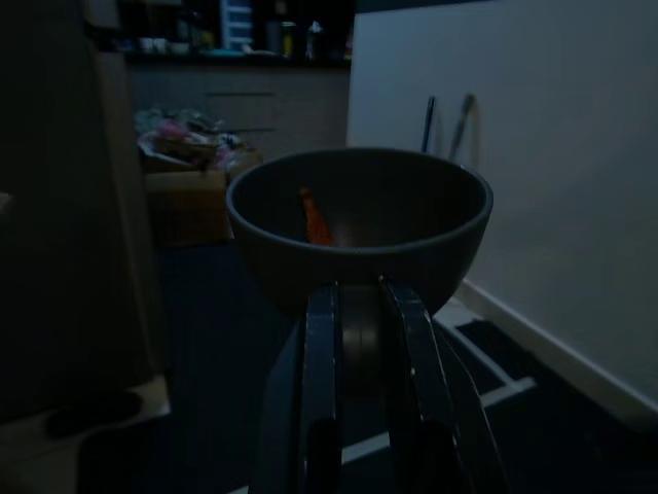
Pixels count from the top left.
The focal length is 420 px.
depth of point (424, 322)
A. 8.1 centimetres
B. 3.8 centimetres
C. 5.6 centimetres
A. 8.1 centimetres
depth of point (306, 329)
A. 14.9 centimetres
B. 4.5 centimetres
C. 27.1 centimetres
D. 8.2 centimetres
D. 8.2 centimetres
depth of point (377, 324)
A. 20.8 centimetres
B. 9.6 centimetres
B. 9.6 centimetres
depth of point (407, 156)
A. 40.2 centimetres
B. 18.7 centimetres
B. 18.7 centimetres
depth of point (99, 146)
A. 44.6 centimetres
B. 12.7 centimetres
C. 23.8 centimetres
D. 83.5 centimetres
D. 83.5 centimetres
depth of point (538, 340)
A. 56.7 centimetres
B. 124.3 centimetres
B. 124.3 centimetres
